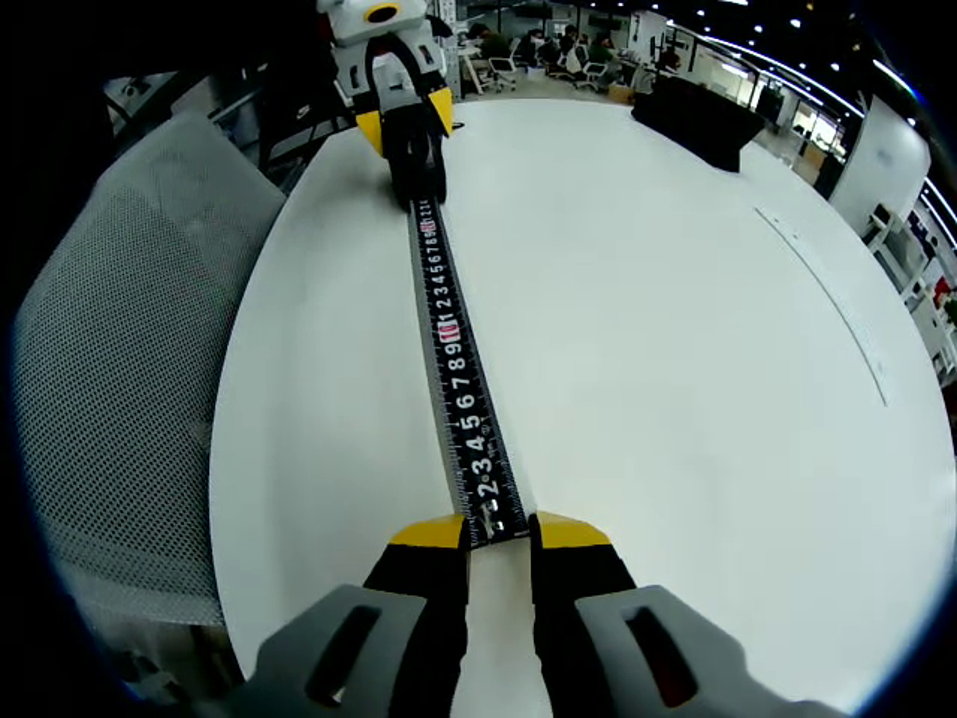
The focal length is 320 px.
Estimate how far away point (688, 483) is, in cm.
12.8
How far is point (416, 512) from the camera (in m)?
0.129
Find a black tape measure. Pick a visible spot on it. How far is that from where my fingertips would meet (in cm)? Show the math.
Where the fingertips would meet: pixel (499, 513), depth ~ 12.5 cm
Black tape measure: pixel (483, 486), depth ~ 12.1 cm
Ahead = object depth - fingertip depth = 12.1 - 12.5 = -0.4 cm
Right of the fingertips ~ -0.6 cm
Down from the fingertips ~ -1.4 cm
Straight-line distance = sqrt(ahead**2 + right**2 + down**2) = sqrt((-0.4)**2 + (-0.6)**2 + (-1.4)**2) = 1.6 cm
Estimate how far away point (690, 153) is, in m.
0.350
